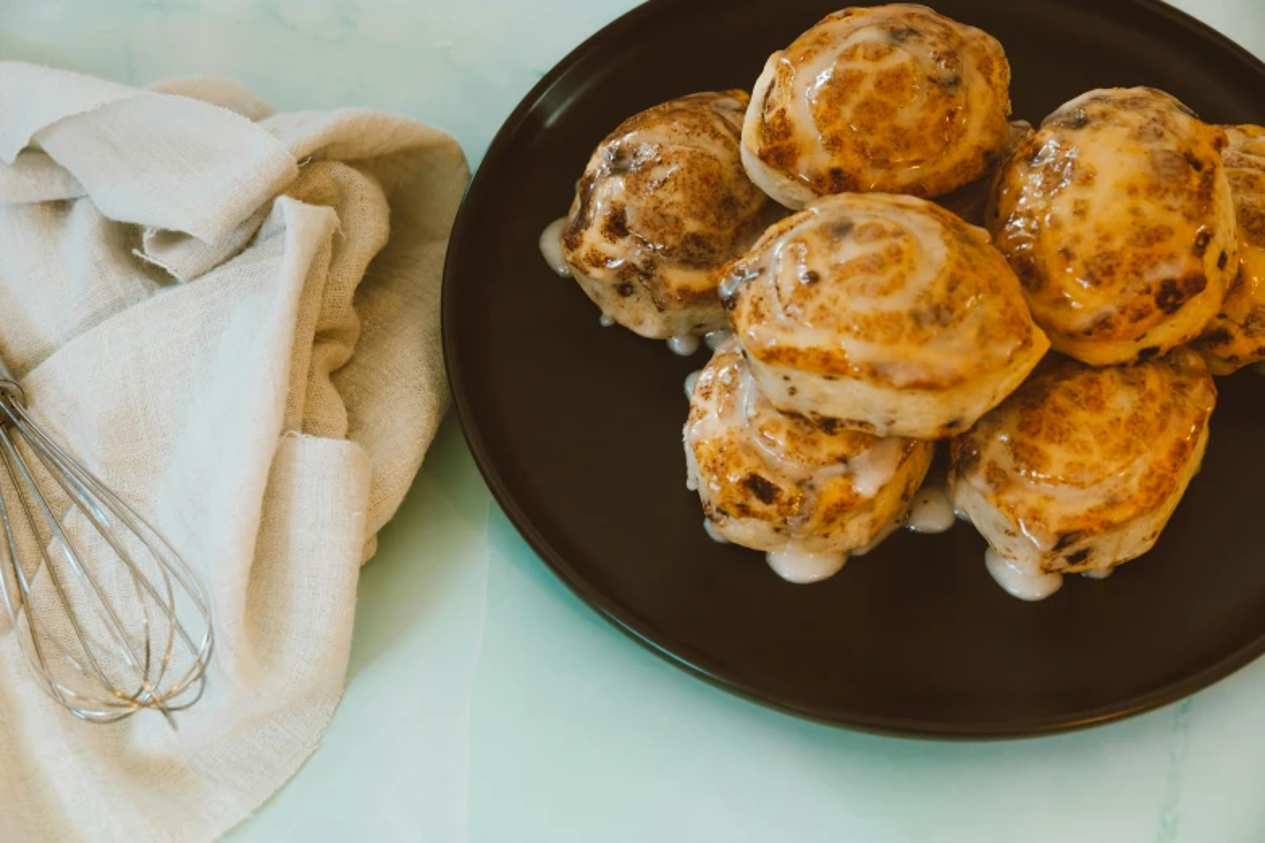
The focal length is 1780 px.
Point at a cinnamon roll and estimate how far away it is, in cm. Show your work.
Pixel: (882, 317)
Edges: (721, 281), (1044, 352)
Size in the image = sqrt((1044 - 721)^2 + (352 - 281)^2) = 331 px
True size ≈ 8.8 cm
Distance from the camera = focal length * true size / size in the image = 1780 * 8.8 / 331 = 47.3 cm
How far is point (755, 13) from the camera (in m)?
0.627
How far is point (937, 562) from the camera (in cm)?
52.6
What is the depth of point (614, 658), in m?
0.534
